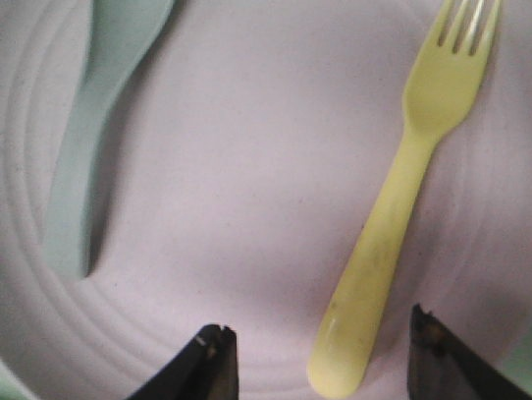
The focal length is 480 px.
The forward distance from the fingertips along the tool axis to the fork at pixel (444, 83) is 8.8 cm.
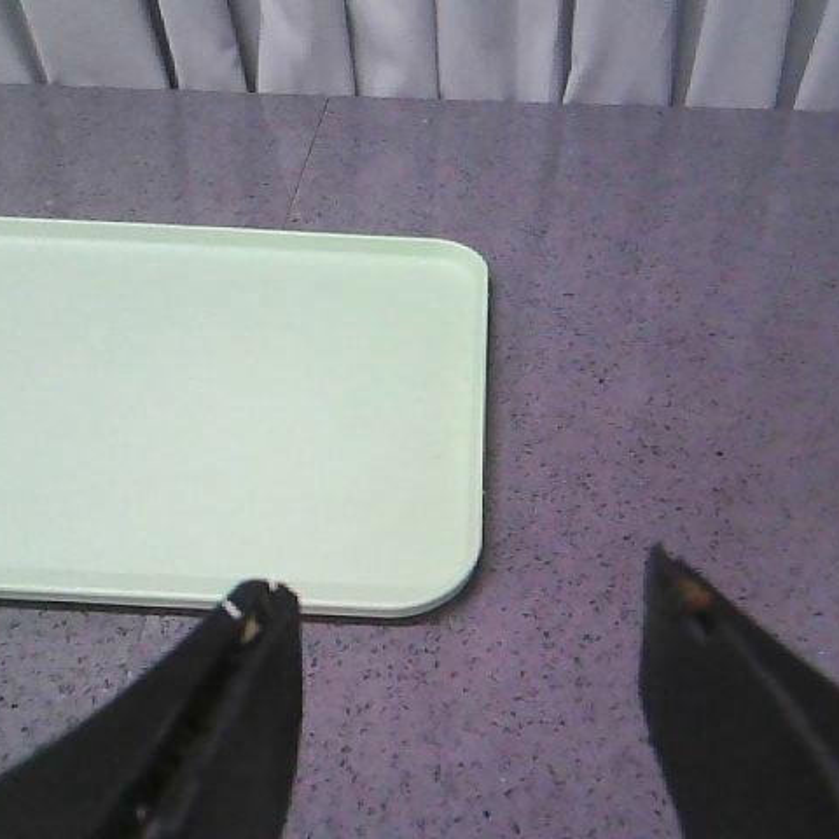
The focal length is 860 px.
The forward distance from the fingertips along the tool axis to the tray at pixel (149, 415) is 27.1 cm.
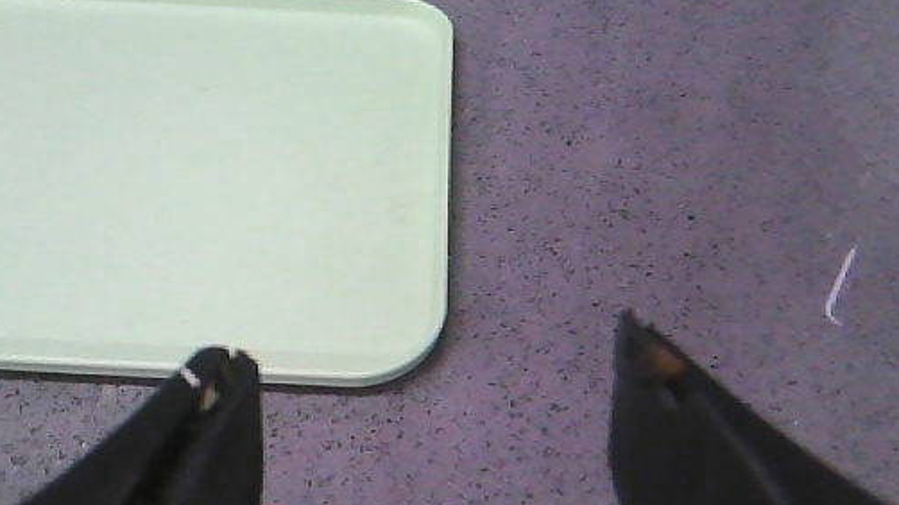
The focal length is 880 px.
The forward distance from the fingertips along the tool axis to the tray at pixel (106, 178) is 27.0 cm.
